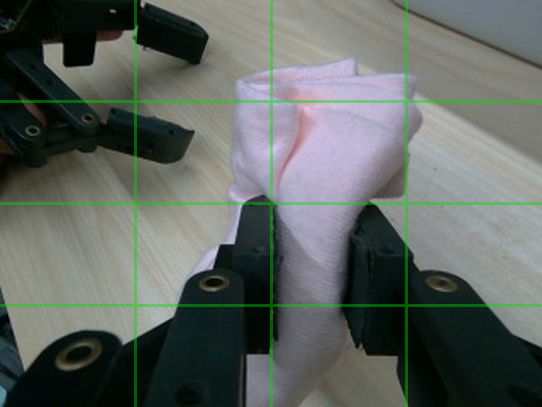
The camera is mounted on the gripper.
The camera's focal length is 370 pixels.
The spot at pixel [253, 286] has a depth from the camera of 7cm.
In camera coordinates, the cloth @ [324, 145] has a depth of 9cm.
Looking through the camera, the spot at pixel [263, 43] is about 23cm away.
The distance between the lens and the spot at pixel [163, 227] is 19cm.
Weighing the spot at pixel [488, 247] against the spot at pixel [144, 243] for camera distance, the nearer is the spot at pixel [488, 247].
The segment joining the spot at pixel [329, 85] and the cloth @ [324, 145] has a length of 2cm.
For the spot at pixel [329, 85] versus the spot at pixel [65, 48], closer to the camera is the spot at pixel [329, 85].
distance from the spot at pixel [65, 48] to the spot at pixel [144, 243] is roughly 12cm
